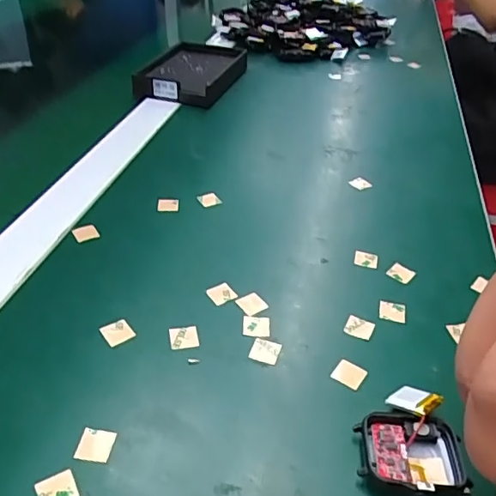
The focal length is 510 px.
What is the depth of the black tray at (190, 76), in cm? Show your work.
Edge pixels: (137, 71), (234, 82)
Actual span ≈ 11.3 cm
Apparent span = √((234 - 137)² + (82 - 71)²) = 98 px
Distance from the camera = focal length × actual span / apparent span = 510 × 11.3 / 98 = 58.8 cm
